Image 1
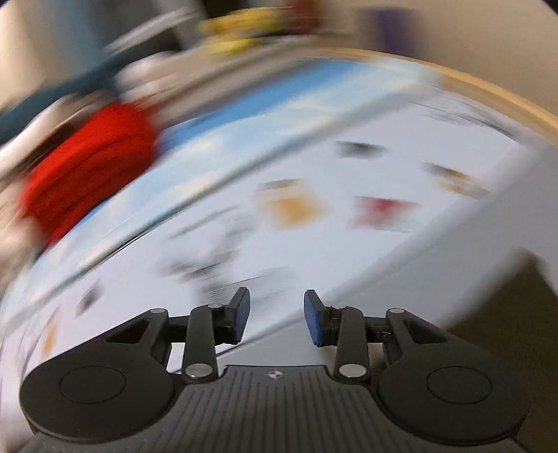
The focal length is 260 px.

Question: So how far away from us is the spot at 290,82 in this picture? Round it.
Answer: The spot at 290,82 appears at a camera distance of 85 cm.

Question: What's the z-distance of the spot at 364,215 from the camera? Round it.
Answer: Seen from the camera, the spot at 364,215 lies at a depth of 34 cm.

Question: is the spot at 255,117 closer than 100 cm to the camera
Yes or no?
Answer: Yes.

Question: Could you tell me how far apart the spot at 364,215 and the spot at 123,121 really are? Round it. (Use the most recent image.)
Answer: distance from the spot at 364,215 to the spot at 123,121 is roughly 75 cm

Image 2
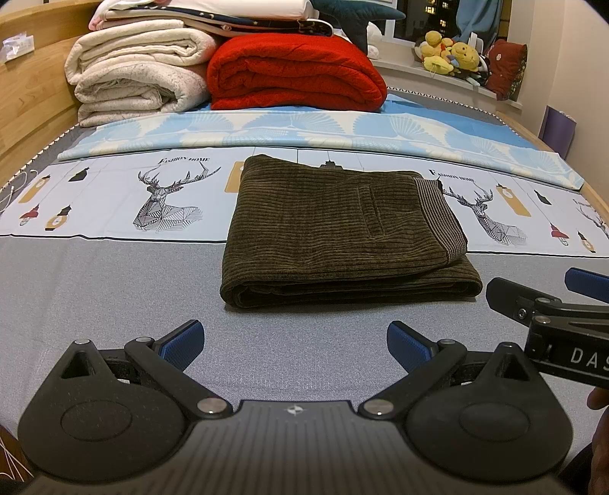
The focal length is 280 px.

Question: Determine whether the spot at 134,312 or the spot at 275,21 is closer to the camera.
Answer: Of the spot at 134,312 and the spot at 275,21, the camera is closer to the spot at 134,312.

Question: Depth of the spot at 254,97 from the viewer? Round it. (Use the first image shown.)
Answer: The distance between the camera and the spot at 254,97 comes out to 84 cm.

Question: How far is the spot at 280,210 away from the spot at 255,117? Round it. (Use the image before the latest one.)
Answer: Measured point to point, the spot at 280,210 and the spot at 255,117 are 42 cm apart.

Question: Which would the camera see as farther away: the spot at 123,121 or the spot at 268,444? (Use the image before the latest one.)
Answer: For the spot at 123,121 versus the spot at 268,444, the deeper object is the spot at 123,121.

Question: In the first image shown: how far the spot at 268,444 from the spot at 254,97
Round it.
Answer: The actual distance between the spot at 268,444 and the spot at 254,97 is close to 97 cm.

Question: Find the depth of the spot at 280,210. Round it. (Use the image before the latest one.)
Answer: Along the camera's viewing axis, the spot at 280,210 is 40 cm out.

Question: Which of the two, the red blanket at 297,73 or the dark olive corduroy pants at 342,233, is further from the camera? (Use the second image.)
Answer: Of the red blanket at 297,73 and the dark olive corduroy pants at 342,233, the one farther from the camera is the red blanket.

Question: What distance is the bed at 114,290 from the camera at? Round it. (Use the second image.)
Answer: The bed at 114,290 has a depth from the camera of 32 cm.

